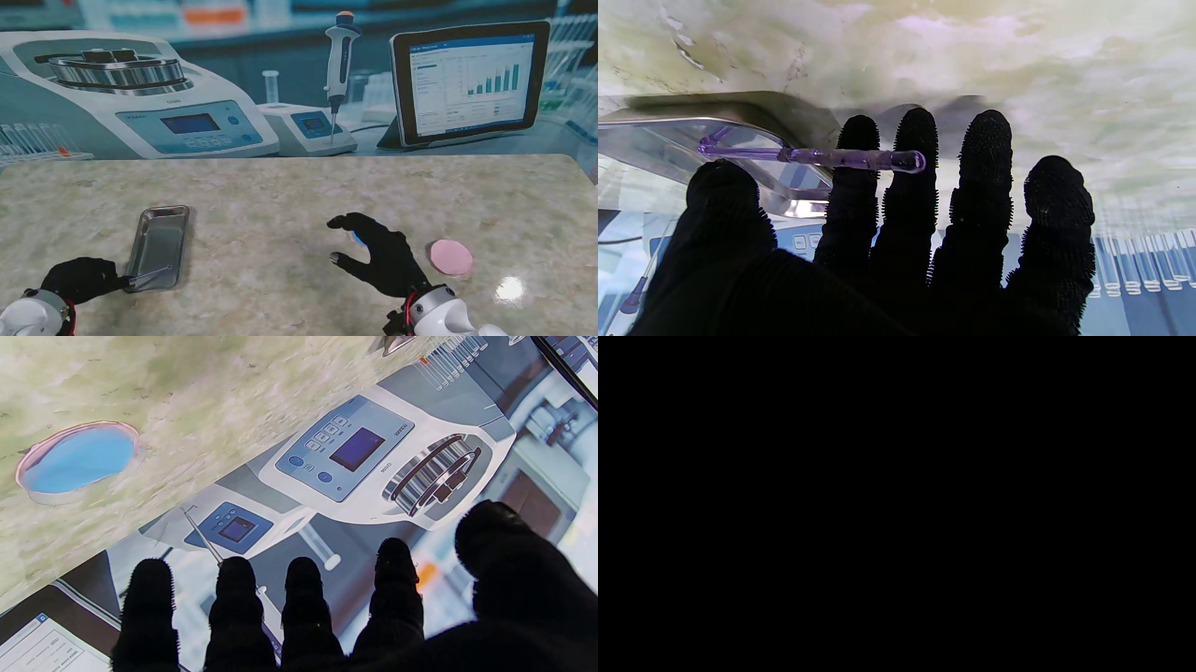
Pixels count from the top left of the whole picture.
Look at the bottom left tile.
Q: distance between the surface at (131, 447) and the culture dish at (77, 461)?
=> 4.6 centimetres.
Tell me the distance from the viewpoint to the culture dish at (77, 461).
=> 23.0 centimetres.
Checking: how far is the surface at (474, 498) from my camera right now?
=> 74.0 centimetres.
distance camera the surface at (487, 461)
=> 80.2 centimetres.
